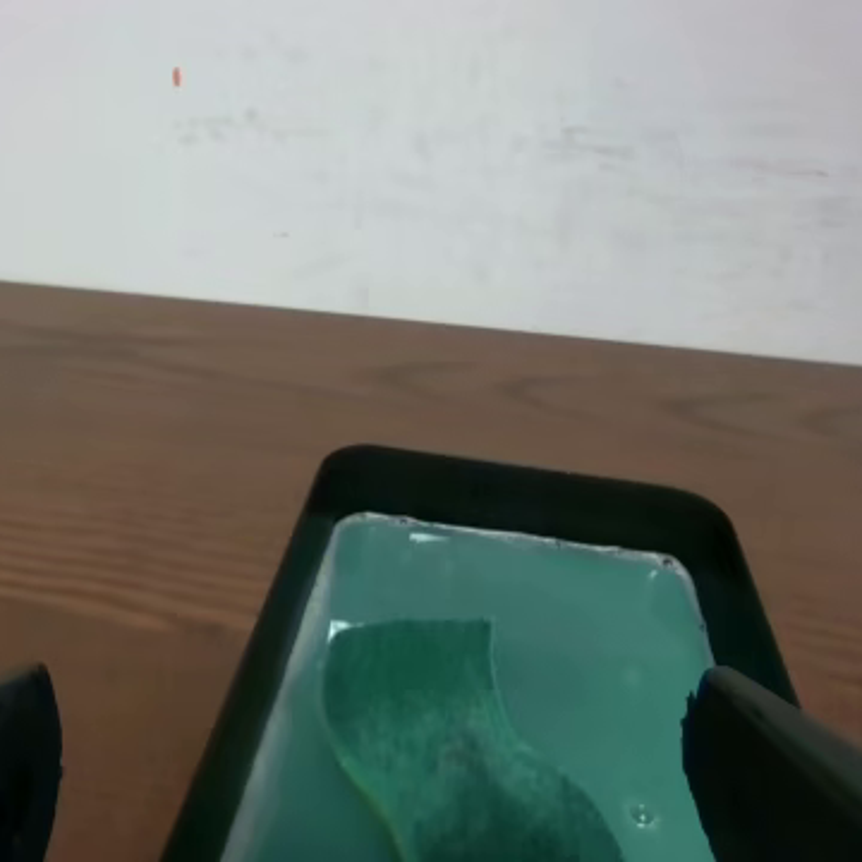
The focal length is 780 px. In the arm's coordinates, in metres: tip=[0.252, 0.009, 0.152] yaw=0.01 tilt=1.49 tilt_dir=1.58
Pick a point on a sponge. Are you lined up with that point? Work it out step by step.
Sponge: at (439, 743)
Spot straight below the gripper: below the picture
Offset right in the picture ≈ 0.036 m
Offset up in the picture ≈ 0.119 m
Picture right, in the arm's axes = (cos(yaw), sin(yaw)) = (cos(0.01), sin(0.01)) = (1.000, 0.010)
Picture up, in the arm's axes = (-sin(yaw), cos(yaw)) = (-0.010, 1.000)
Move = offset right * picture right + offset up * picture up = 0.036 * (1.000, 0.010) + 0.119 * (-0.010, 1.000) = (0.035, 0.119) m
Goal = tip + move = (0.252, 0.009) + (0.035, 0.119) = (0.287, 0.128) m
Distance to move = sqrt(0.035^2 + 0.119^2) = 0.124 m
Lined up (within 0.02 m)? 0.124 >= 0.02, so no
